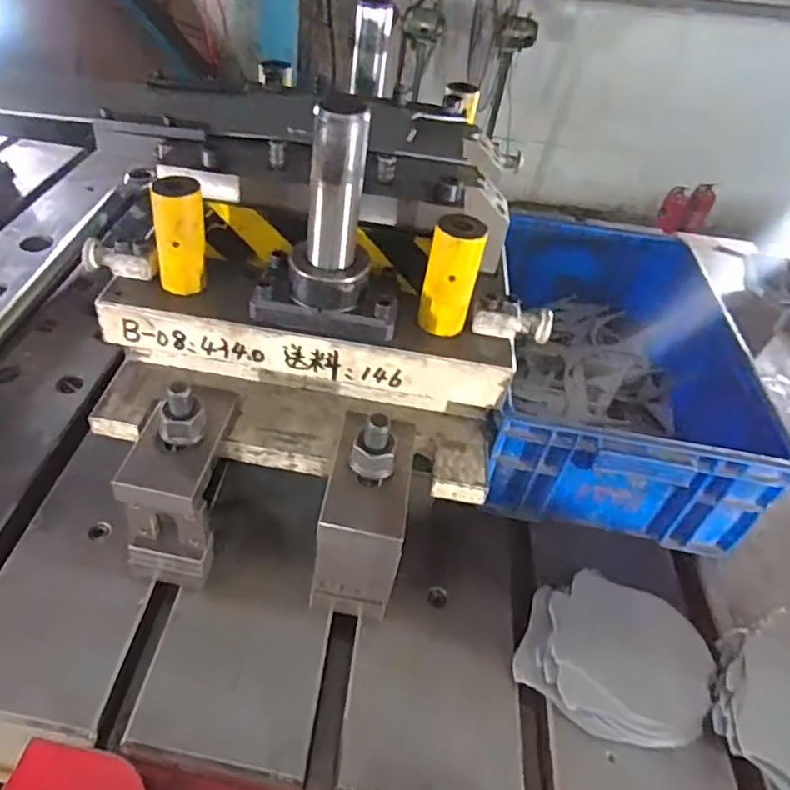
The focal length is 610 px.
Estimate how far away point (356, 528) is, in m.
0.603
